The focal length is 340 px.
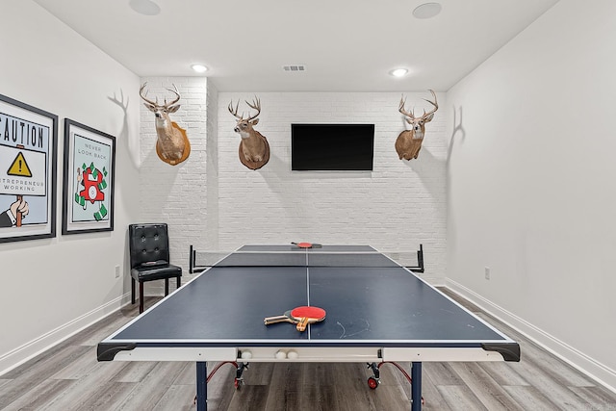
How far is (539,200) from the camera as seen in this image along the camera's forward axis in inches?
118

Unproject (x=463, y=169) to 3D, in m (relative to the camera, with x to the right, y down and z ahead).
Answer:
(2.01, -0.46, 4.46)

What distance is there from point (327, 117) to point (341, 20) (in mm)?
1983

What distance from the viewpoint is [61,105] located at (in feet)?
10.0

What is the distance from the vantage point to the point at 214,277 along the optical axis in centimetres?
216

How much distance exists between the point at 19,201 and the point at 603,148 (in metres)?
4.21

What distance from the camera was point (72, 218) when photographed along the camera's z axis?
3.19 m

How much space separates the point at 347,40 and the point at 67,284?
138 inches

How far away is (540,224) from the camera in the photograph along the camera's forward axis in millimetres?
2979

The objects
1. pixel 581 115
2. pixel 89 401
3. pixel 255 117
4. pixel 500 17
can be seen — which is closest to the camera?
pixel 89 401

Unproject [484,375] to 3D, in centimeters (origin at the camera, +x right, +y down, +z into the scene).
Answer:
(124, 119, 242)

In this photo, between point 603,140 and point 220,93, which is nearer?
point 603,140

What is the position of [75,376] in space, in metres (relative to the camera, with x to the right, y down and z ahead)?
(-1.60, 1.18, 2.38)

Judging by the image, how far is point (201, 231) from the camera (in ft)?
14.6

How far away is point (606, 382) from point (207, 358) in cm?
263

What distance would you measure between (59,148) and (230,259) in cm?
183

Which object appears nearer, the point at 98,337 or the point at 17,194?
the point at 17,194

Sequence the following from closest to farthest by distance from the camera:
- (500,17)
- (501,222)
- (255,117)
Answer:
(500,17) < (501,222) < (255,117)

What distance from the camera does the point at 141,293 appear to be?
3.63 metres

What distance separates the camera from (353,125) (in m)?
4.95

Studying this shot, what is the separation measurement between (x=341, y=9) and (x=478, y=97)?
2.12 m

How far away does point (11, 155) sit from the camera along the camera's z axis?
250 centimetres
